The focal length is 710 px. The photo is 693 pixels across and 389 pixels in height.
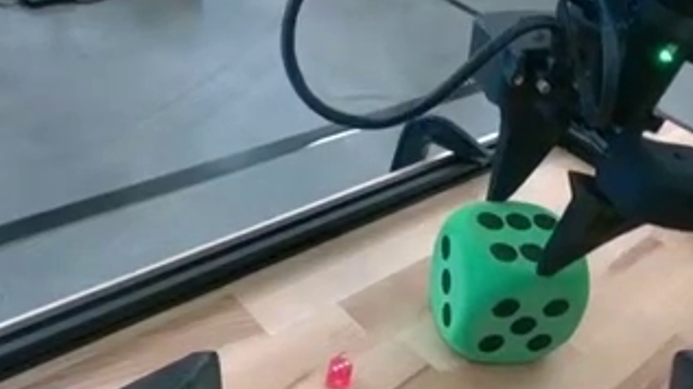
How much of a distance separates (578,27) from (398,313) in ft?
0.727

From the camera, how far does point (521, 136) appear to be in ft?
1.446

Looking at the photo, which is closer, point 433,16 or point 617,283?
point 617,283

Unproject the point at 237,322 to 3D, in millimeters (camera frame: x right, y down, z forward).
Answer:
(-68, 81, 446)

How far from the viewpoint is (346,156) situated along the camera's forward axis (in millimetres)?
2223

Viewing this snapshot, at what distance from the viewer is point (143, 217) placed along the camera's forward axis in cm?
183.2

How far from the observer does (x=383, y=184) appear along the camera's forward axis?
0.572 meters

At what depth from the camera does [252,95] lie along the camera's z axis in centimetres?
245.0

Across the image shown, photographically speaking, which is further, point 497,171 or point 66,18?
point 66,18

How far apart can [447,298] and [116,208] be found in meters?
1.534

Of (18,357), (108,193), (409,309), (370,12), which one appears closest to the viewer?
(18,357)

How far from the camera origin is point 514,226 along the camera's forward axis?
0.442 meters

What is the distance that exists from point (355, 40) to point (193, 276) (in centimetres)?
258.0

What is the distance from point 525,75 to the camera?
1.156 feet

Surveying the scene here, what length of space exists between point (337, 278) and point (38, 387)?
20.1 cm

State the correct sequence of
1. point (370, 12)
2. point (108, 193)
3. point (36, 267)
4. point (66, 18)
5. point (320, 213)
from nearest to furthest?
1. point (320, 213)
2. point (36, 267)
3. point (108, 193)
4. point (66, 18)
5. point (370, 12)

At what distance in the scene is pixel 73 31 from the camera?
2600 mm

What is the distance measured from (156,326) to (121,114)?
1.895 meters

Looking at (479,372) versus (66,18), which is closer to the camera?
(479,372)

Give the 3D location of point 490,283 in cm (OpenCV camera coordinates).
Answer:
(8.6, 5.3, 41.5)

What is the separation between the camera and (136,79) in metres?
2.406

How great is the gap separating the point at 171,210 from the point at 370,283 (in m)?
1.449

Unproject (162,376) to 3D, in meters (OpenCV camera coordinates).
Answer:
(-0.024, 0.024, 0.093)
